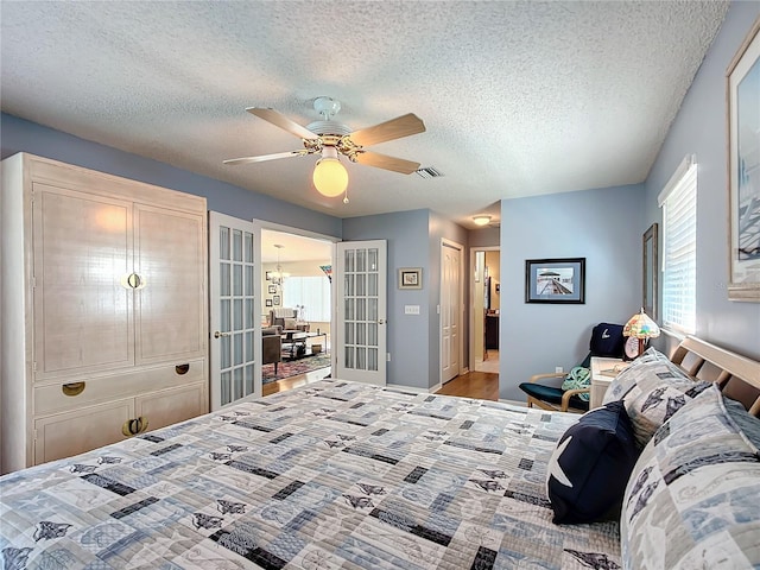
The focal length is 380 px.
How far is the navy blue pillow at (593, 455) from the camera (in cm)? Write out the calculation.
Opposite edges: (593, 409), (593, 522)
Real span ~ 33.5 cm
Span in the image = 522 - 409 = 113 px
Depth = focal length * real span / span in the image = 380 * 33.5 / 113 = 112.7 cm
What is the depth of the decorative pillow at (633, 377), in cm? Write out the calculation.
Opposite edges: (602, 403), (665, 355)
Real span ~ 34.9 cm
Span in the image = sqrt((665 - 602)**2 + (403 - 355)**2) = 79 px
Depth = focal length * real span / span in the image = 380 * 34.9 / 79 = 167.9 cm
